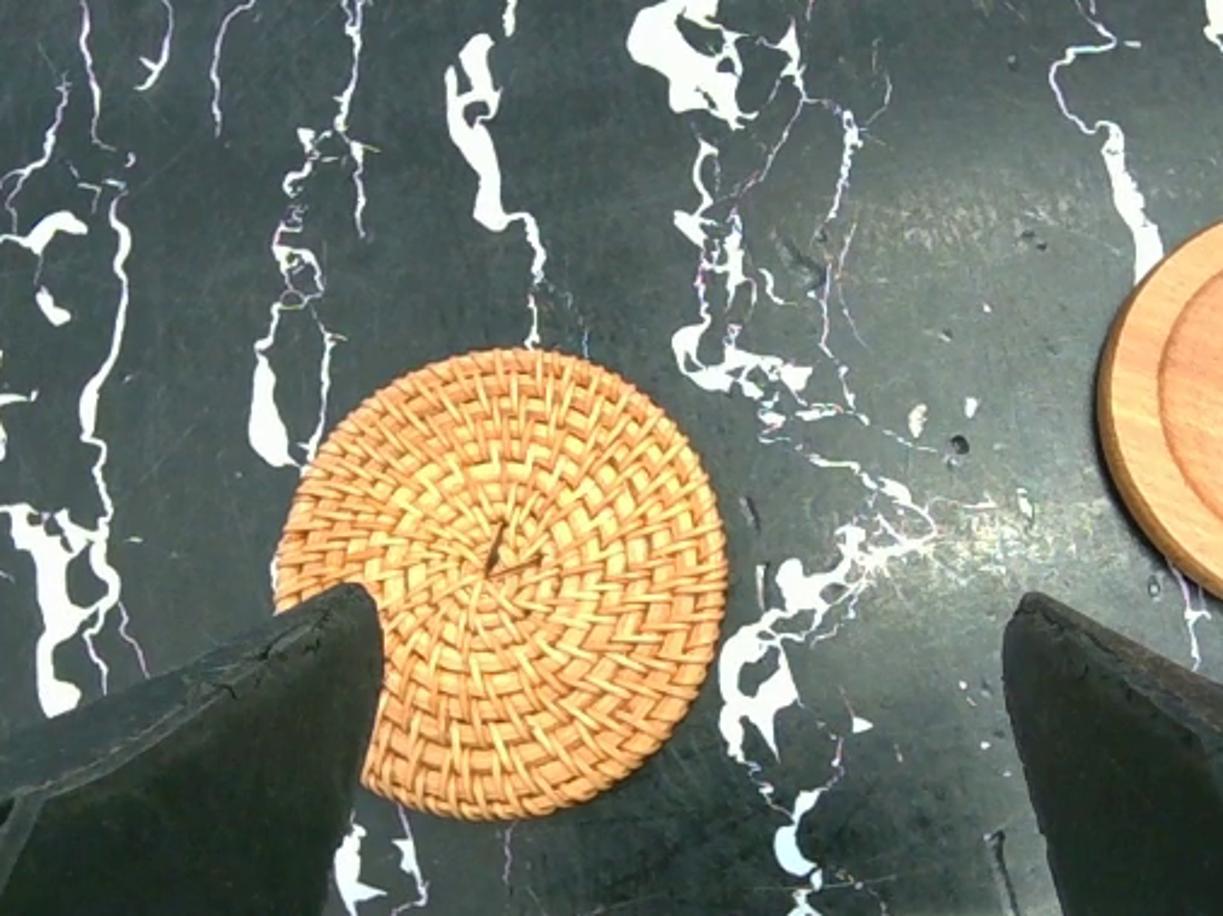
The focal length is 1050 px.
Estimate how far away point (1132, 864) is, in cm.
10.5
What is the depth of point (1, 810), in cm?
7.1
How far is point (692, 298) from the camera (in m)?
0.23
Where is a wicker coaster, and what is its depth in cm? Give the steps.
Position in the image: (506, 583)
Opposite edges: (409, 372), (613, 786)
Apparent span = sqrt((613 - 409)**2 + (786 - 372)**2) = 462 px
Actual span ~ 9.9 cm
Depth = focal length * actual span / apparent span = 1050 * 9.9 / 462 = 22.5 cm
